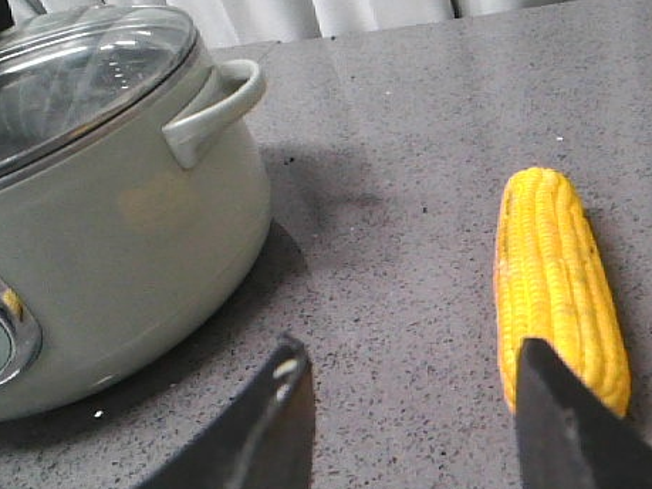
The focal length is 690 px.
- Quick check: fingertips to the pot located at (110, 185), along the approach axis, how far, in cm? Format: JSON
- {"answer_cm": 20.6}
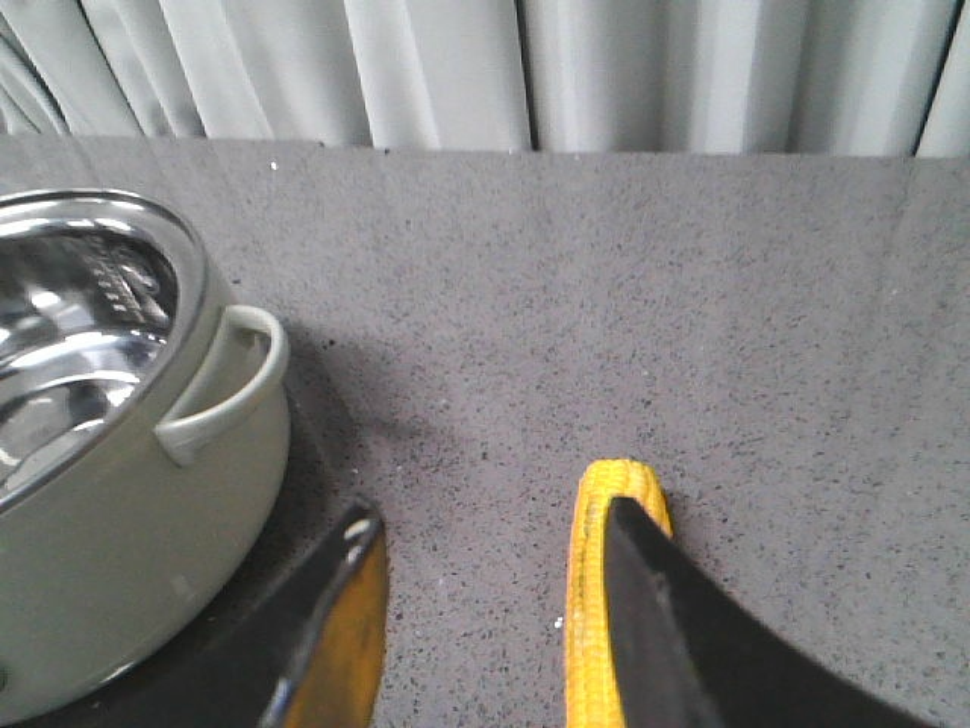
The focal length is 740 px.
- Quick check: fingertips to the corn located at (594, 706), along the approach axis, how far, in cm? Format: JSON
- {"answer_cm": 10.6}
